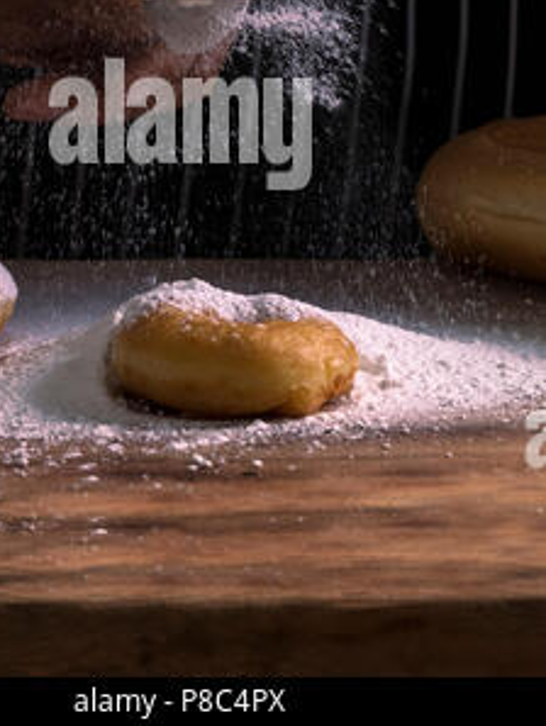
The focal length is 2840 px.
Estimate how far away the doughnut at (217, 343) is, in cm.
101.4
